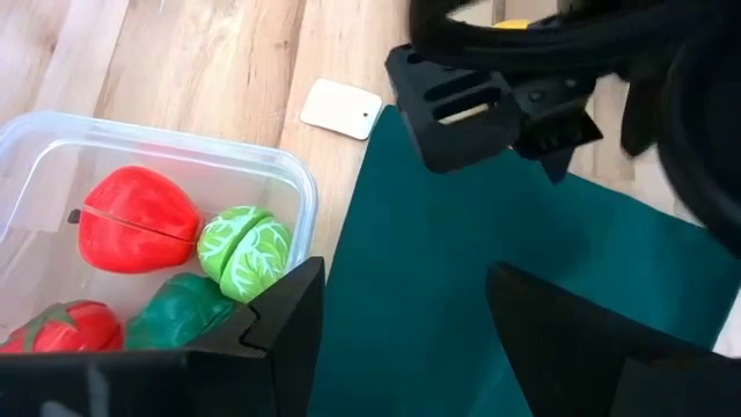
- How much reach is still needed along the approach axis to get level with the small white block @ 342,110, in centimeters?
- about 17.1cm
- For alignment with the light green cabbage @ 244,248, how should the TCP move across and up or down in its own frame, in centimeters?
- left by 7.3cm and down by 2.9cm
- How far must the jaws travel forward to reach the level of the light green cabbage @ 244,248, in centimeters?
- about 7.8cm
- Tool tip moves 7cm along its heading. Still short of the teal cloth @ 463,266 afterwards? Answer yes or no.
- yes
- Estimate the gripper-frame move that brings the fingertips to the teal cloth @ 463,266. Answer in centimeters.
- right by 4.7cm, down by 5.4cm and forward by 10.4cm
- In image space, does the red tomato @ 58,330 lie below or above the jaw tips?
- below
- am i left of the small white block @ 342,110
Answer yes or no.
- no
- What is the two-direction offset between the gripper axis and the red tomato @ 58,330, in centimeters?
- left by 16.1cm and down by 6.2cm
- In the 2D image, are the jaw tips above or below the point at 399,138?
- below
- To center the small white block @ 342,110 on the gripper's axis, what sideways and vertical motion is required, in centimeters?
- left by 2.8cm and up by 3.0cm
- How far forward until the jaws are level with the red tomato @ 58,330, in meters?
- about 0.054m
